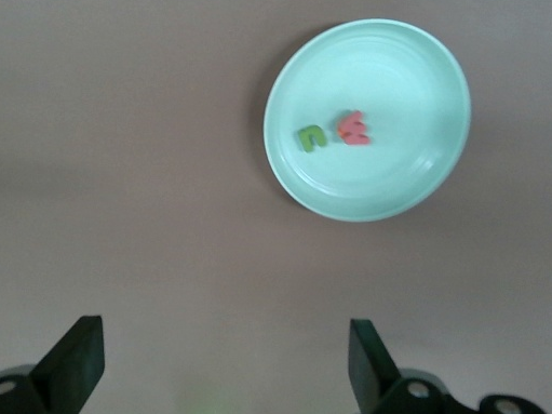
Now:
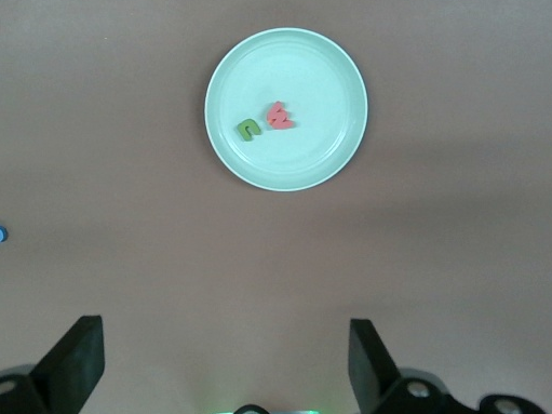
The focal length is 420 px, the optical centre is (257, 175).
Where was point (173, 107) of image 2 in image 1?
[221, 95]
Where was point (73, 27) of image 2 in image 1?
out of view
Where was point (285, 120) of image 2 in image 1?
[360, 135]
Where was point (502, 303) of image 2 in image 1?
[541, 361]
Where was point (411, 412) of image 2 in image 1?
on the gripper
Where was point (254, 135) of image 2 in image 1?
[317, 146]
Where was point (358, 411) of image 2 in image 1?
on the gripper
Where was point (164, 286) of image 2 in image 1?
[171, 304]
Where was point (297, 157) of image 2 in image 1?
[362, 179]
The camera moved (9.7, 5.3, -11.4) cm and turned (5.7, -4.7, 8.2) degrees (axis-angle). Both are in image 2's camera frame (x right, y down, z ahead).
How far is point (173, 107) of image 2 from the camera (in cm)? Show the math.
Match in image 1: (221, 95)
Lens distortion: small
Without the rotation = (221, 95) rotated by (-5.7, 4.7, -8.2) degrees = (248, 141)
Parallax in x = 248 - 173 = 75 px
Pixels from centre = 248 - 257 = -9 px
Depth = (focal length * move right - pixels from centre * move ahead) / parallax = (420 * 9.7 - (-9) * (-11.4)) / 75 = (4074 - 102.6) / 75 = 3971.4 / 75 = 53.0 cm
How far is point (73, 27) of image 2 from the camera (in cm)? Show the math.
Match in image 1: out of view, so can't triangulate
Depth ≈ 50.5 cm
